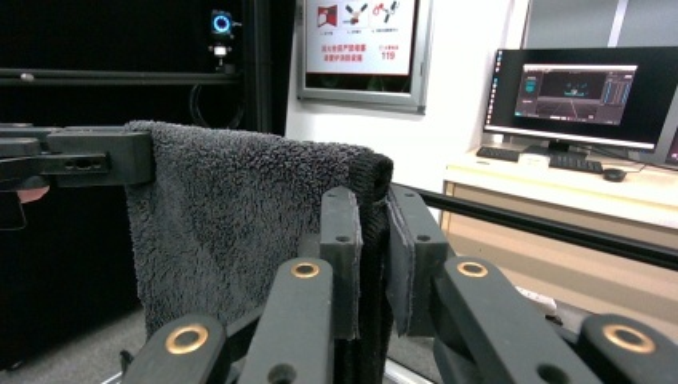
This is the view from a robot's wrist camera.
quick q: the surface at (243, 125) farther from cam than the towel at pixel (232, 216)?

Yes

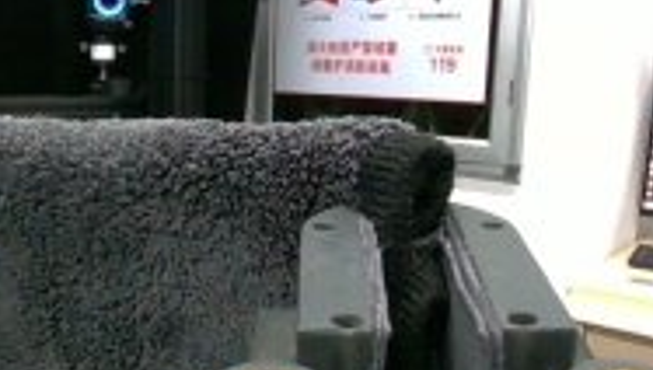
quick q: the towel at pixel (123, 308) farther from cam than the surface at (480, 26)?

No

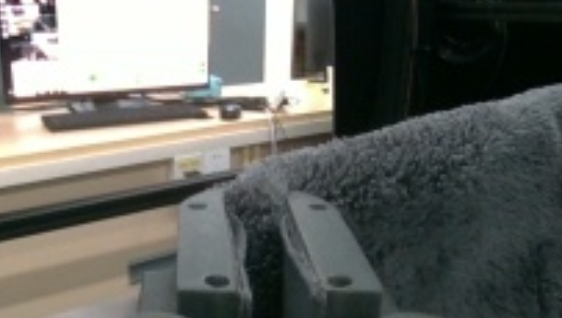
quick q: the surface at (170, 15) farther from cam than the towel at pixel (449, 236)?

Yes

